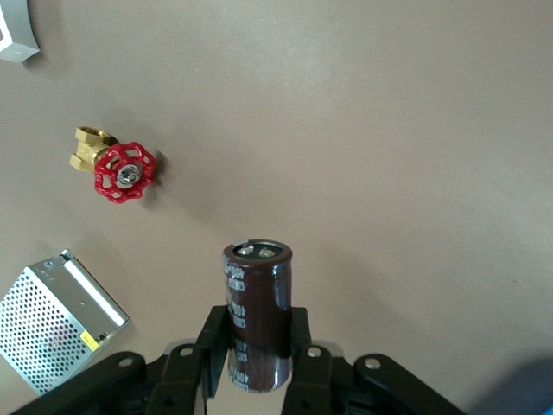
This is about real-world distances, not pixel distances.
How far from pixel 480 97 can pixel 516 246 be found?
10.6 cm

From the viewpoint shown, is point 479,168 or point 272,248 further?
point 479,168

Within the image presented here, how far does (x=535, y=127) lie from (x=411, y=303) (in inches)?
5.81

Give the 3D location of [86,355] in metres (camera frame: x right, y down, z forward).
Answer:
(-0.177, 0.133, 0.305)

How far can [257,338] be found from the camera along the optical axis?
0.459ft

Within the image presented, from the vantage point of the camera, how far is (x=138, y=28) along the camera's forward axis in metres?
0.271

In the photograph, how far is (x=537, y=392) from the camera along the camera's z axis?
0.249 meters

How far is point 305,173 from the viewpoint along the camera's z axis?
0.260 m

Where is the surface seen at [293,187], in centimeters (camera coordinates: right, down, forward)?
(1.1, -1.9, 26.5)

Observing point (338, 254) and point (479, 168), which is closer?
point (479, 168)

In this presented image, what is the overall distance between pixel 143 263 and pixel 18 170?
0.526 ft

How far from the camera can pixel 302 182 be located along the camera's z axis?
0.860 ft

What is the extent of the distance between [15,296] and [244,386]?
0.284 metres

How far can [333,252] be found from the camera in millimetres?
267

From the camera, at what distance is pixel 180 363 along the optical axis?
111 mm

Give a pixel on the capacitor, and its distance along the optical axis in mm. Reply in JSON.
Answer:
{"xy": [257, 316], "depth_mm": 137}

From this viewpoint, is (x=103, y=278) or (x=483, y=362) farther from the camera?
(x=103, y=278)

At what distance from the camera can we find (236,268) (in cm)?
13.4
